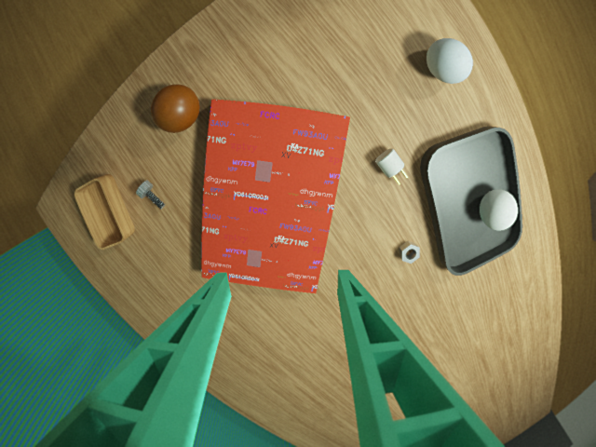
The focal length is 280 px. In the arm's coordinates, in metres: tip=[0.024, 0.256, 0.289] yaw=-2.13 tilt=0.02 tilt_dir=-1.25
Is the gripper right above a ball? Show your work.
Ball: pixel (175, 108)
Spot straight below the gripper: (290, 182)
Offset right in the picture ≈ -0.114 m
Offset up in the picture ≈ 0.094 m
Picture right, in the arm's axes = (cos(yaw), sin(yaw)) = (cos(-2.13), sin(-2.13)) = (-0.531, -0.848)
Picture up, in the arm's axes = (-sin(yaw), cos(yaw)) = (0.848, -0.531)
Move = offset right · picture right + offset up · picture up = -0.114 · (-0.531, -0.848) + 0.094 · (0.848, -0.531) = (0.140, 0.047) m
New position = tip + move = (0.024, 0.256) + (0.140, 0.047) = (0.164, 0.303) m
Distance to move = √(0.140² + 0.047²) = 0.148 m
Lined up (within 0.02 m)? 0.148 ≥ 0.02, so no
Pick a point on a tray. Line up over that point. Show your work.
Tray: pixel (465, 196)
Spot straight below the gripper: (290, 182)
Offset right in the picture ≈ 0.239 m
Offset up in the picture ≈ -0.028 m
Picture right, in the arm's axes = (cos(yaw), sin(yaw)) = (cos(-2.13), sin(-2.13)) = (-0.531, -0.848)
Picture up, in the arm's axes = (-sin(yaw), cos(yaw)) = (0.848, -0.531)
Move = offset right · picture right + offset up · picture up = 0.239 · (-0.531, -0.848) + (-0.028) · (0.848, -0.531) = (-0.151, -0.188) m
New position = tip + move = (0.024, 0.256) + (-0.151, -0.188) = (-0.127, 0.068) m
Distance to move = √((-0.151)² + (-0.188)²) = 0.241 m
Lined up before moving (within 0.02 m)? 0.241 ≥ 0.02, so no
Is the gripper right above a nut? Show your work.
Nut: pixel (411, 256)
Spot straight below the gripper: (290, 182)
Offset right in the picture ≈ 0.161 m
Offset up in the picture ≈ -0.113 m
Picture right, in the arm's axes = (cos(yaw), sin(yaw)) = (cos(-2.13), sin(-2.13)) = (-0.531, -0.848)
Picture up, in the arm's axes = (-sin(yaw), cos(yaw)) = (0.848, -0.531)
Move = offset right · picture right + offset up · picture up = 0.161 · (-0.531, -0.848) + (-0.113) · (0.848, -0.531) = (-0.181, -0.077) m
New position = tip + move = (0.024, 0.256) + (-0.181, -0.077) = (-0.157, 0.179) m
Distance to move = √((-0.181)² + (-0.077)²) = 0.197 m
Lined up (within 0.02 m)? 0.197 ≥ 0.02, so no
